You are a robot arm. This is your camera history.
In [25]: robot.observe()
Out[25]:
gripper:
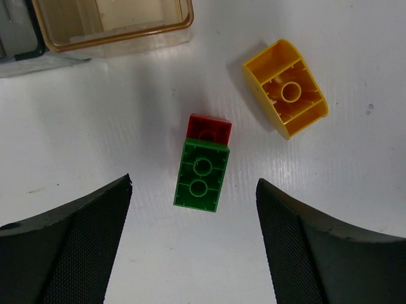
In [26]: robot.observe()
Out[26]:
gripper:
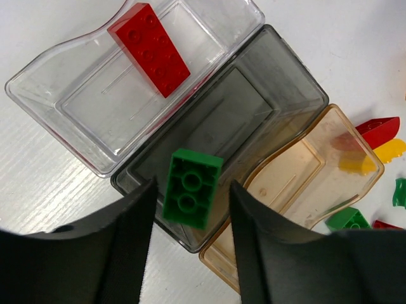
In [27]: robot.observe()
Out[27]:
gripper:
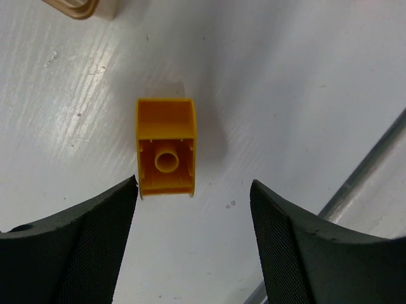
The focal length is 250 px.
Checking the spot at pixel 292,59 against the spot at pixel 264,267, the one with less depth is the spot at pixel 264,267.
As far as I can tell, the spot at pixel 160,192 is 5.7 inches from the camera.
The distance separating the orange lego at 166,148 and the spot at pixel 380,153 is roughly 7.4 inches.
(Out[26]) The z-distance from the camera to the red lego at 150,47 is 7.1 inches.
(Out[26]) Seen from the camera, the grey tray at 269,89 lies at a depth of 9.5 inches.
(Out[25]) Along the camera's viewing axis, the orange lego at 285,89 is 6.6 inches out.
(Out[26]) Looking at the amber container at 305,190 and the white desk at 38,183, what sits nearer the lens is the white desk.
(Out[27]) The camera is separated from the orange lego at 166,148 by 5.3 inches.
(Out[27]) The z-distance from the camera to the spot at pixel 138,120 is 5.2 inches.
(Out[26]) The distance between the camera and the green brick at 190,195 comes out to 6.2 inches.
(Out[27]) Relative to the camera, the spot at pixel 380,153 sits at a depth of 8.3 inches.
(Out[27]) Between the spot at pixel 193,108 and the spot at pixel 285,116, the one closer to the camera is the spot at pixel 193,108.
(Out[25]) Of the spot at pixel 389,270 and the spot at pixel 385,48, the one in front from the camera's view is the spot at pixel 389,270.
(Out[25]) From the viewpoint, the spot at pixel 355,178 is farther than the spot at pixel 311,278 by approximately 5.7 inches.
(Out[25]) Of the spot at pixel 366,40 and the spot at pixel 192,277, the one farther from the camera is the spot at pixel 192,277.
